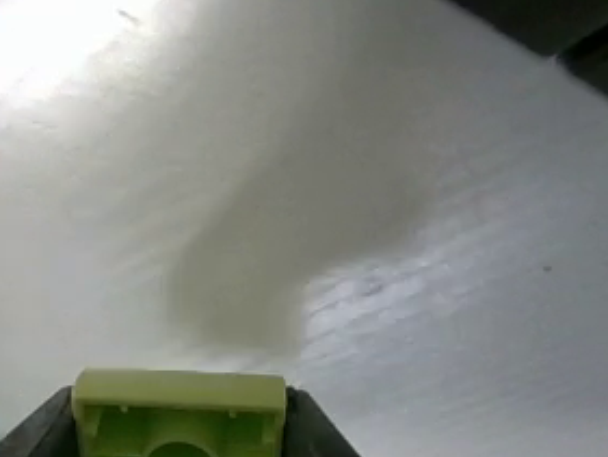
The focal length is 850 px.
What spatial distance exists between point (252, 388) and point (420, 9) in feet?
0.225

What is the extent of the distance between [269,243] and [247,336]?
22 millimetres

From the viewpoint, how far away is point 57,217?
166 millimetres

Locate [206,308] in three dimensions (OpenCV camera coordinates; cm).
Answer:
(-2.0, 1.6, 17.2)

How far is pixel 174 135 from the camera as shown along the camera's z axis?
0.158 m

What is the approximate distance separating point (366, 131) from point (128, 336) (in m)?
0.066

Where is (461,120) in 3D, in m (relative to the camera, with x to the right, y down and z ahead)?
(0.027, -0.019, 0.154)

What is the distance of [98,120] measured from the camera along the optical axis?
0.515ft

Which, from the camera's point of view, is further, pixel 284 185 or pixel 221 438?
pixel 284 185

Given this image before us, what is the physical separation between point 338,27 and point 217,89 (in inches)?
0.94

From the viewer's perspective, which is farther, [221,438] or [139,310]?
[139,310]

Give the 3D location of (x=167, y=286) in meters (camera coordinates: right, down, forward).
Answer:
(-0.028, 0.012, 0.171)

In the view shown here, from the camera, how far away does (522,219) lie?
0.161 metres

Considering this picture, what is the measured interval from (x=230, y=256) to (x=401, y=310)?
35 millimetres

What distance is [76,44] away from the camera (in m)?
0.152

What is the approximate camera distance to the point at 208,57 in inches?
5.97

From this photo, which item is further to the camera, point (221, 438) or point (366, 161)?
point (366, 161)

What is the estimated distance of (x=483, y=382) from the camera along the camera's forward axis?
0.176 meters

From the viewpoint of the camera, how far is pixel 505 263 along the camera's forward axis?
165 millimetres

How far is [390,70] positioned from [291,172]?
0.083ft

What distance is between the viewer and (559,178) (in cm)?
15.7
